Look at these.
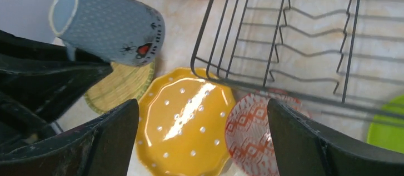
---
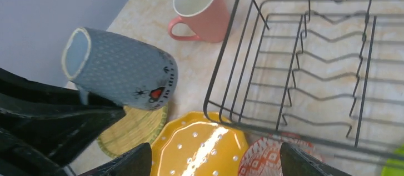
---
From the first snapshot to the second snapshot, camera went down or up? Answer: Up
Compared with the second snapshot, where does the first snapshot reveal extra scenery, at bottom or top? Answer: Bottom
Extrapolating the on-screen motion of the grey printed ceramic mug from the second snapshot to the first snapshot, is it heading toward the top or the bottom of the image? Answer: The top
